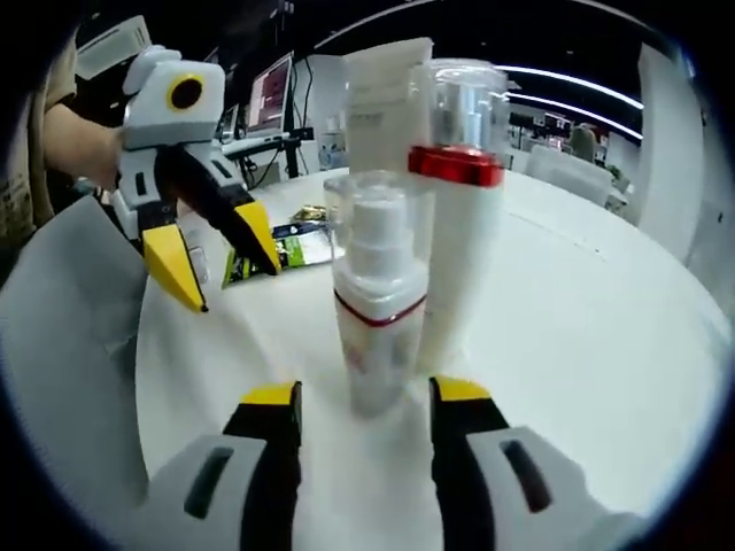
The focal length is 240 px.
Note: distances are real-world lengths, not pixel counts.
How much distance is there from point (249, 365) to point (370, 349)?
113mm

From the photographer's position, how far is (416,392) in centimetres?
13.3

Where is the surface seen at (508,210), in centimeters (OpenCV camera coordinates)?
(26.8, -12.0, 38.6)

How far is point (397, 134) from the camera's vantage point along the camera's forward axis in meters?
0.103

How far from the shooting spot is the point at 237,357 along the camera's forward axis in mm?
153

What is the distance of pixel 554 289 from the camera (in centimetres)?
20.1

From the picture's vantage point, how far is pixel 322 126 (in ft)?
12.177

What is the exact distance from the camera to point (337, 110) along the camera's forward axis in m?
3.722

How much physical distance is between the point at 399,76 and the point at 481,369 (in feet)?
0.591

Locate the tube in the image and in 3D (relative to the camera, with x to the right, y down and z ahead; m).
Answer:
(385,105), at (0.010, -0.084, 0.098)

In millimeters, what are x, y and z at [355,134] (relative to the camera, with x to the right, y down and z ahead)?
(-6, -78, 119)

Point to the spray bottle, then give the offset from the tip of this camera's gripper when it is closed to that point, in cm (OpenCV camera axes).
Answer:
[374, 310], offset (-0.9, -4.4, -5.6)

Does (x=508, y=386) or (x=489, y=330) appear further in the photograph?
(x=489, y=330)

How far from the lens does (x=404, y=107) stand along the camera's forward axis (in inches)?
3.67

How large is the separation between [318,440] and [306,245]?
219mm

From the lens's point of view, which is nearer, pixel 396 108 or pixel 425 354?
pixel 396 108

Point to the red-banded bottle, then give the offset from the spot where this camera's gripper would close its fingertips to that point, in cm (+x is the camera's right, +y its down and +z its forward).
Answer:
(461, 230), offset (2.5, -7.2, -4.1)

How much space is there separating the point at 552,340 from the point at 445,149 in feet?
0.581

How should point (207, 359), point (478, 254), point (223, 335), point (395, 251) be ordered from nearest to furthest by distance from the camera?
point (395, 251)
point (478, 254)
point (207, 359)
point (223, 335)

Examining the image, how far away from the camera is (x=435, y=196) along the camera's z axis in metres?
0.085
